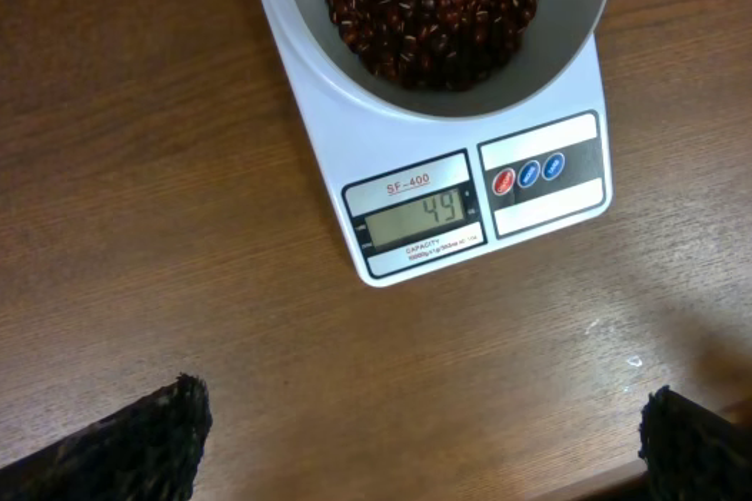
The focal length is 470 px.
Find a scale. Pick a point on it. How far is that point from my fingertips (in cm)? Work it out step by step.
Where the fingertips would meet: pixel (429, 411), depth ≈ 9.5 cm
Scale: pixel (463, 172), depth ≈ 24.5 cm
Forward = object depth − fingertip depth = 24.5 − 9.5 = 15.0 cm
Right of the fingertips ≈ 1.6 cm
Down from the fingertips ≈ -7.3 cm
Total distance = √(forward² + right² + down²) = √(15.0² + 1.6² + (-7.3)²) = 16.8 cm
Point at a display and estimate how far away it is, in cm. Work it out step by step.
Pixel: (425, 215)
Opposite edges: (369, 233), (461, 203)
Apparent span = √((461 − 369)² + (233 − 203)²) = 97 px
Actual span ≈ 5.2 cm
Depth = focal length × actual span ÷ apparent span = 470 × 5.2 ÷ 97 = 25.2 cm
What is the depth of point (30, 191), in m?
0.230
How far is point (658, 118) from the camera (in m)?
0.278
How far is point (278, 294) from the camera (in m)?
0.266
